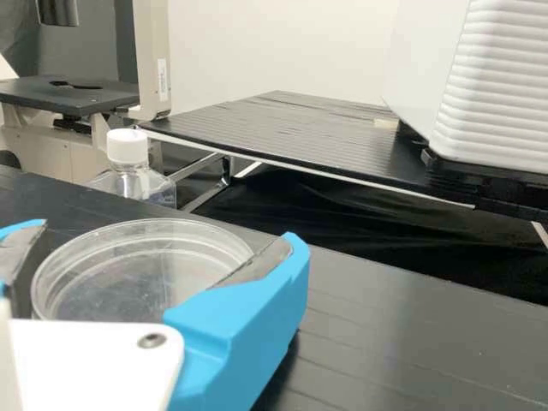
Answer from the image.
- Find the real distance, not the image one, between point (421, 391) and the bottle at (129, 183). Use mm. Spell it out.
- three hundred thirty-five millimetres
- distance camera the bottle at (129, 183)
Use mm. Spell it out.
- three hundred ninety-nine millimetres
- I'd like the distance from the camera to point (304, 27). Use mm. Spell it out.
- one thousand twenty-six millimetres
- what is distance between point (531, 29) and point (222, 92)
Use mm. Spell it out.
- nine hundred ninety-two millimetres
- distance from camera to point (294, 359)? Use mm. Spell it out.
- one hundred sixty-one millimetres
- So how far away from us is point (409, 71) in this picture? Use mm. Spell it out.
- four hundred seventy-six millimetres
